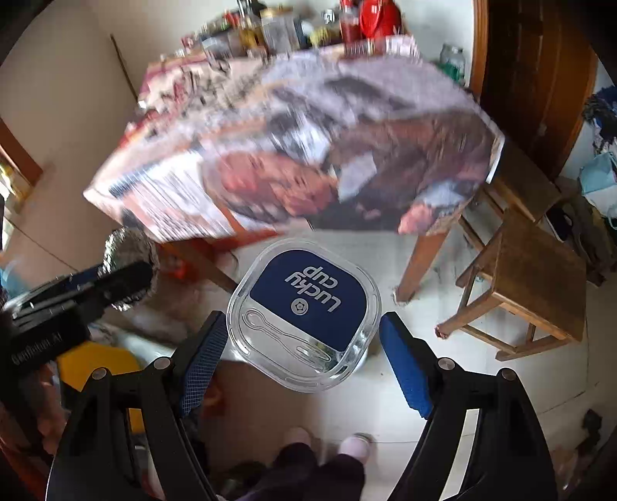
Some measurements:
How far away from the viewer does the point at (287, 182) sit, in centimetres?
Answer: The camera is 30.6 cm from the point at (287, 182).
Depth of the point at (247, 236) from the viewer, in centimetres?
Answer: It's roughly 102.3 cm from the lens.
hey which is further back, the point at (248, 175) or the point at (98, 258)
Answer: the point at (98, 258)
